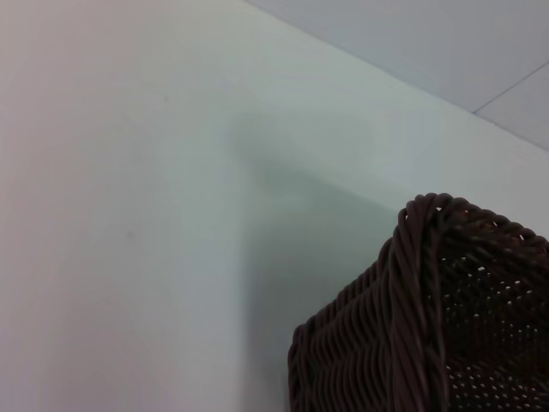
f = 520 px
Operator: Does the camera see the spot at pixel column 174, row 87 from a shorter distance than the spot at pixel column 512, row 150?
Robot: Yep.
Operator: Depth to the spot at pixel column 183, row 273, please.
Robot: Roughly 27.1 centimeters.
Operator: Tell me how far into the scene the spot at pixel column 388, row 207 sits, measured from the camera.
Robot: Roughly 40.1 centimeters.
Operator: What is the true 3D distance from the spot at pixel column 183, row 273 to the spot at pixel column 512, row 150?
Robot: Roughly 44.9 centimeters.
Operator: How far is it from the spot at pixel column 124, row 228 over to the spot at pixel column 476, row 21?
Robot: Roughly 33.9 centimeters.
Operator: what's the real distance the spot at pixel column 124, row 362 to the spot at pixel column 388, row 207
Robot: Roughly 23.9 centimeters.
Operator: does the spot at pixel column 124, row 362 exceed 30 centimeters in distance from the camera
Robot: Nope.
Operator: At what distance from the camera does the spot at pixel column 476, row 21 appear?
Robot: Roughly 43.4 centimeters.
